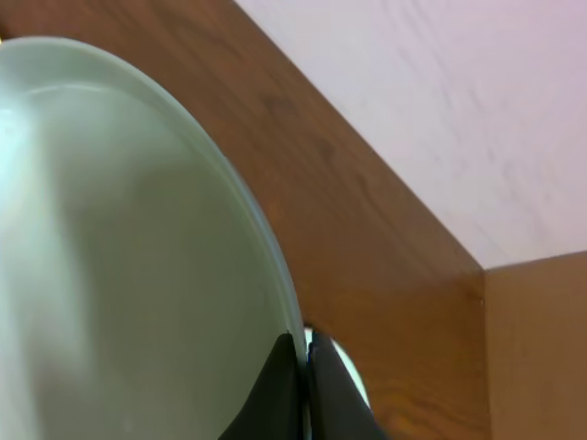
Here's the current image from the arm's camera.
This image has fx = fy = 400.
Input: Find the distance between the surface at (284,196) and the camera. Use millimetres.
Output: 424 mm.
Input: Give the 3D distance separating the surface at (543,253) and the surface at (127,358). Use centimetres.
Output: 74.5 cm.
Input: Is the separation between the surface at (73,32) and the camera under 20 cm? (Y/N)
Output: N.
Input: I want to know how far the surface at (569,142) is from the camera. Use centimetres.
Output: 51.1 cm.
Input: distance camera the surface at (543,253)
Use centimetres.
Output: 69.4 cm.
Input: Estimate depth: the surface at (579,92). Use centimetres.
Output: 45.7 cm.
